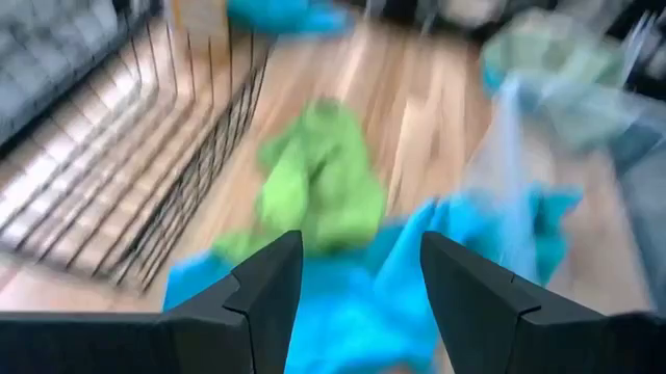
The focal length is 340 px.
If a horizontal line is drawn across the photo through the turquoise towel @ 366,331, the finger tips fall above it.
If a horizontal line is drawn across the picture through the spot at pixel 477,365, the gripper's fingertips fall above it.
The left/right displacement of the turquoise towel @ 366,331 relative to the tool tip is 1.6 centimeters to the right.
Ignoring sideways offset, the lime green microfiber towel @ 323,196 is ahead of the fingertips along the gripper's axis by 22.3 centimeters.
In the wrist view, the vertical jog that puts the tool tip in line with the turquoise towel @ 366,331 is 15.4 centimeters down.
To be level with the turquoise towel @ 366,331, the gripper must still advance 12.9 centimeters.
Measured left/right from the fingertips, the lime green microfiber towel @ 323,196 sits 2.3 centimeters to the left.
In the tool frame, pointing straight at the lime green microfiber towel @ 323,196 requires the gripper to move down.
